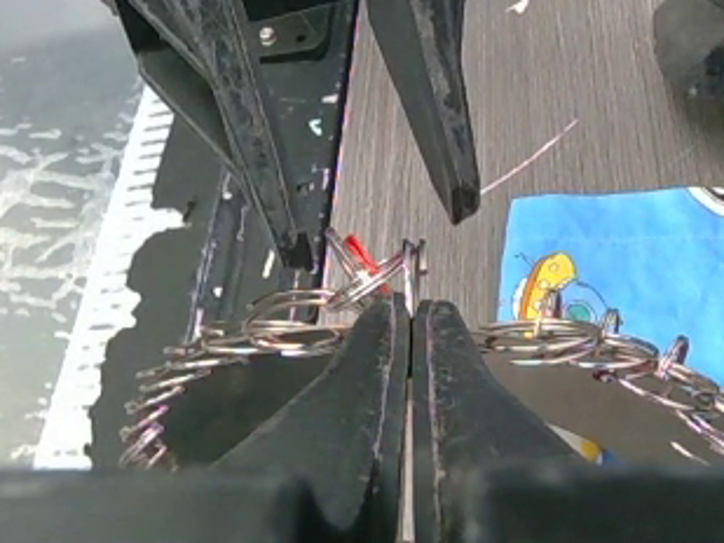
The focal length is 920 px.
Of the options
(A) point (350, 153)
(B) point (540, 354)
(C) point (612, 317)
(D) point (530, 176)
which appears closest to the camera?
(B) point (540, 354)

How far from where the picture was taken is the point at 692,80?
386mm

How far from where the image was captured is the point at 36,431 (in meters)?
0.45

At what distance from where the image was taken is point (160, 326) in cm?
46.5

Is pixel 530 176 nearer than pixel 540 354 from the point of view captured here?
No

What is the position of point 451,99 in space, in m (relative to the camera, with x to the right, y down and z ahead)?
(0.017, -0.033, 0.172)

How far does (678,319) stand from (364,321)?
28.5cm

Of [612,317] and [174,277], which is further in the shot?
[174,277]

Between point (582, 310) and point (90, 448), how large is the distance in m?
0.23

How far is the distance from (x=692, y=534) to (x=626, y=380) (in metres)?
0.12

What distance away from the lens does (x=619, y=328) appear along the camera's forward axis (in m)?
0.39

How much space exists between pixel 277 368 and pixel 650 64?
369 mm

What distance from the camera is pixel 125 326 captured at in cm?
47.2

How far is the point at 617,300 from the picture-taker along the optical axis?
0.40m

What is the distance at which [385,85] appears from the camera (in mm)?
515

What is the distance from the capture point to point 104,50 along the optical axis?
1.970 ft

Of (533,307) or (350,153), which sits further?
(350,153)

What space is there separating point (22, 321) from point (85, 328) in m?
0.04

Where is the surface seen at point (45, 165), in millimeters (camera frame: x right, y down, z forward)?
(-186, -64, 554)

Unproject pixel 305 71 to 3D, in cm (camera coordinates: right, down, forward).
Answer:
(-3.3, -11.8, 54.0)

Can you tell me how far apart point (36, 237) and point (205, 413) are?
37.9cm

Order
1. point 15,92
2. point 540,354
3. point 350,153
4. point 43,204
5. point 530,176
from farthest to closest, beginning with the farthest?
point 15,92
point 43,204
point 350,153
point 530,176
point 540,354

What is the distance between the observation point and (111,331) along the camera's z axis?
1.549ft
